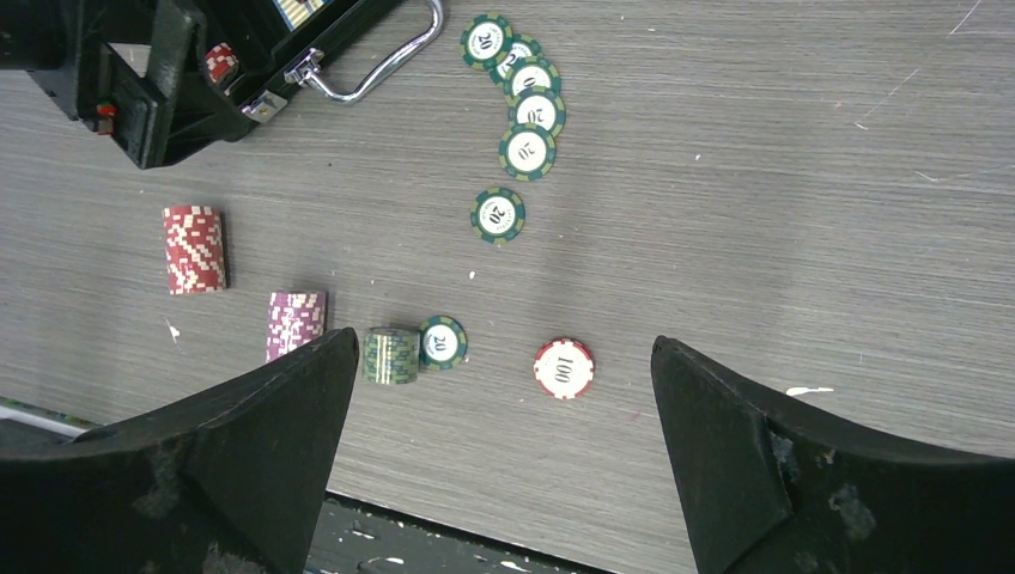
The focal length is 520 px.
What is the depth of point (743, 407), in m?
0.092
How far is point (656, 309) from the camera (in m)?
0.348
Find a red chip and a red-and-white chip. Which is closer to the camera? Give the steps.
Red chip: pixel (192, 221), depth ≈ 39.8 cm
Red-and-white chip: pixel (565, 367), depth ≈ 35.5 cm
Depths: 35.5 < 39.8
Answer: red-and-white chip
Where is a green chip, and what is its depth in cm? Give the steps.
Location: (498, 208)
Opposite edges: (497, 188), (497, 244)
Size in pixels = 244 − 188 = 56 px
Physical size ≈ 4.0 cm
Depth = focal length × physical size ÷ size in pixels = 520 × 4.0 ÷ 56 = 37.1 cm
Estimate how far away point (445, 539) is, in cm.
39.0
